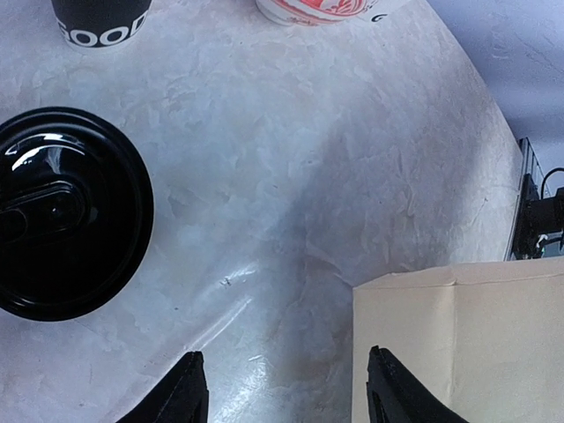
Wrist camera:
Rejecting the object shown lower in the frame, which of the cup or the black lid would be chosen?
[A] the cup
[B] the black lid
[A]
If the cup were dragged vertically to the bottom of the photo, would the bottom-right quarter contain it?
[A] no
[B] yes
[A]
